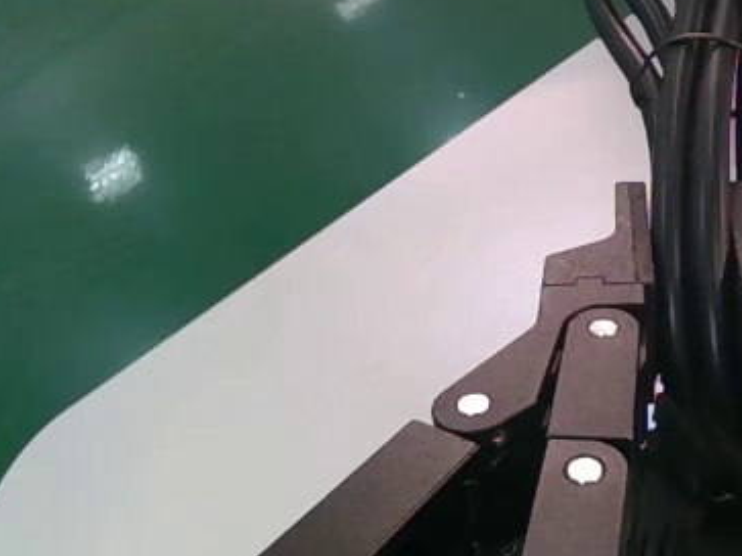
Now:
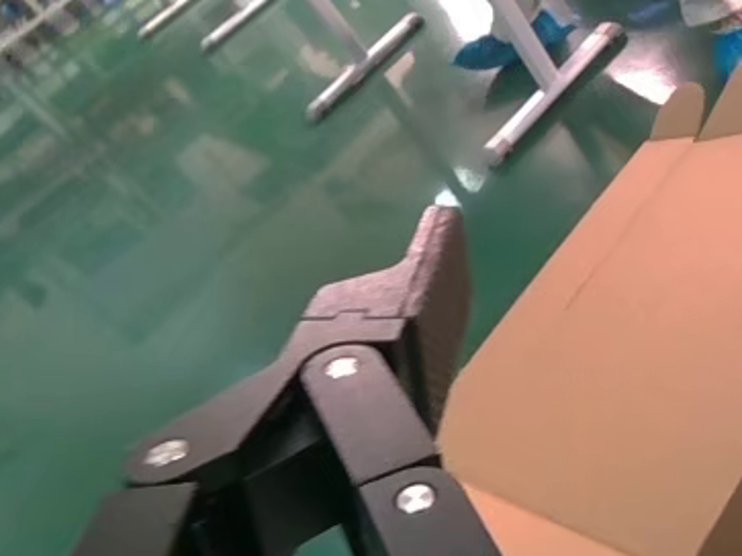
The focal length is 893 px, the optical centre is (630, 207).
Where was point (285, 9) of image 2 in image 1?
out of view
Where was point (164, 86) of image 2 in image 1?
out of view
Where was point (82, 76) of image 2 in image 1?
out of view
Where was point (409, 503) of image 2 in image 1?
on the gripper
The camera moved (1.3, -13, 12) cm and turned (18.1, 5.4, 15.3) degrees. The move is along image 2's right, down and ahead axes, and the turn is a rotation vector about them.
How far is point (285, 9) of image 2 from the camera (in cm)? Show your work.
Same point in image 1: out of view, so can't triangulate
Depth by eye ≈ 344.1 cm
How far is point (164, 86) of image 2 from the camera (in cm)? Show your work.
Same point in image 1: out of view, so can't triangulate
Depth by eye ≈ 346.4 cm
